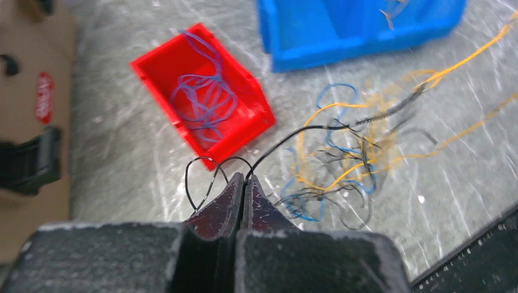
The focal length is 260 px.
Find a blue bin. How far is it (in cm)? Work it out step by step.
Location: (317, 32)
Endpoints: (261, 36), (445, 36)
Span in the image = 445 − 261 = 184 px
Physical span ≈ 30.2 cm
Distance from the camera = focal length × physical span ÷ span in the image = 260 × 30.2 ÷ 184 = 42.7 cm
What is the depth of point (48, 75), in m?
0.37
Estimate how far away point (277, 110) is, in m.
0.42
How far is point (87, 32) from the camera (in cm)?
47.9
